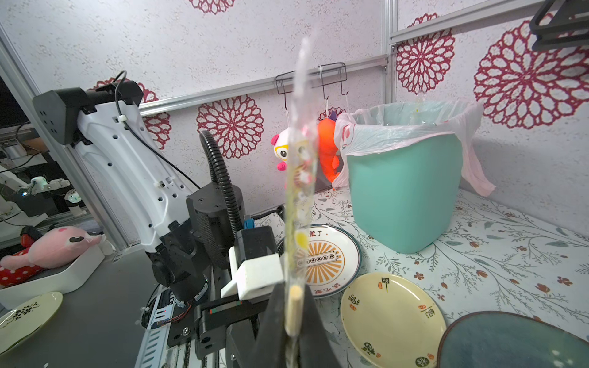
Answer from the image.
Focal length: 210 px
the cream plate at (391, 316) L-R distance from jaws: Right: 163 millimetres.
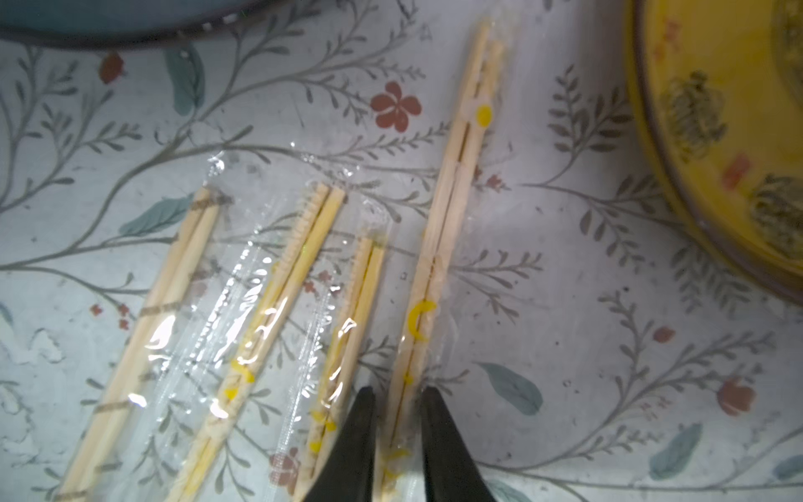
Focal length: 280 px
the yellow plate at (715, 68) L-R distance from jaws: Right: 91 millimetres.
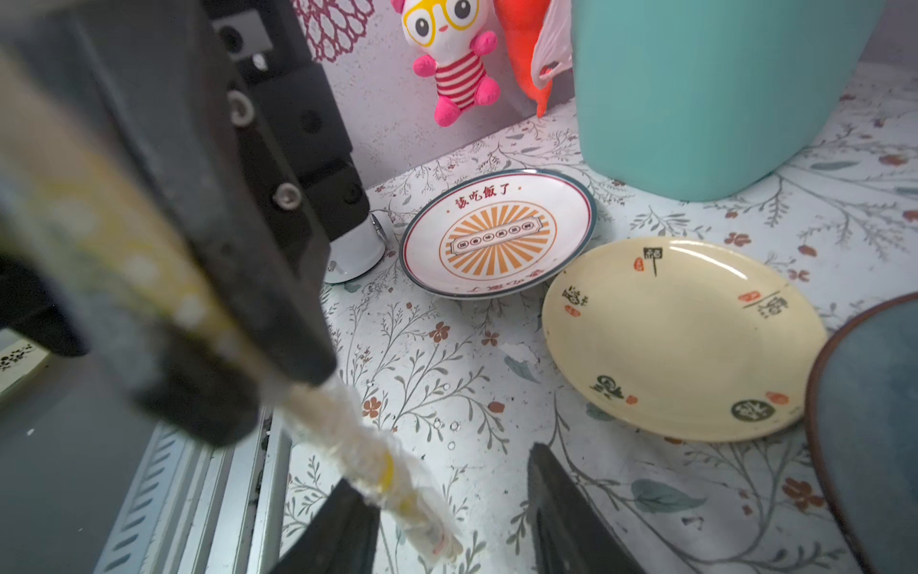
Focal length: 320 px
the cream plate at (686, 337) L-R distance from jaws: Right: 151 millimetres.
